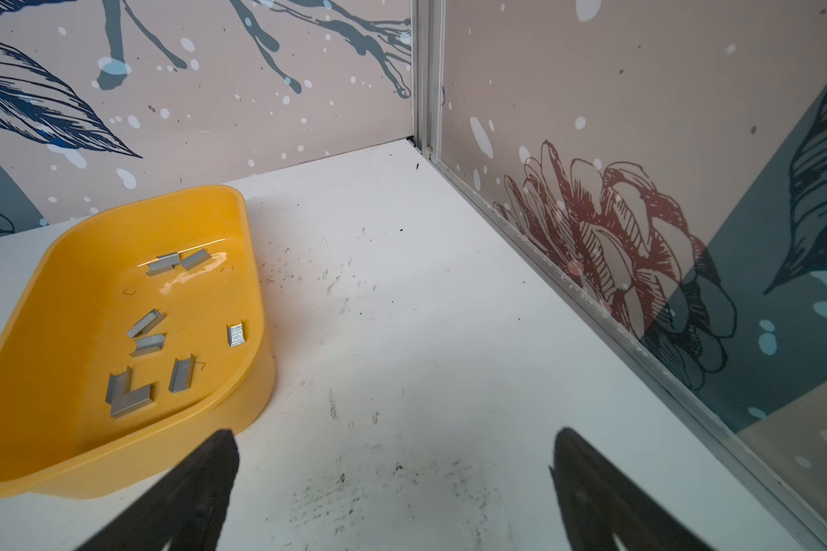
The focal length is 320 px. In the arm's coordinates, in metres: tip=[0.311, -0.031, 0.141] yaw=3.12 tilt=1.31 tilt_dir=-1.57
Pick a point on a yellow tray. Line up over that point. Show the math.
Yellow tray: pixel (39, 439)
Going straight down, the gripper lands at: (407, 541)
Error right in the image ~ -0.229 m
Error up in the image ~ 0.045 m
Image right, in the arm's axes = (cos(yaw), sin(yaw)) = (cos(3.12), sin(3.12)) = (-1.000, 0.022)
Image up, in the arm's axes = (-sin(yaw), cos(yaw)) = (-0.022, -1.000)
Move = error right * image right + error up * image up = -0.229 * (-1.000, 0.022) + 0.045 * (-0.022, -1.000) = (0.228, -0.050) m
New position = tip + move = (0.311, -0.031) + (0.228, -0.050) = (0.539, -0.081) m
Length of the move = sqrt(0.228**2 + (-0.050)**2) = 0.233 m
Lined up to begin with (within 0.02 m)? 0.233 >= 0.02, so no
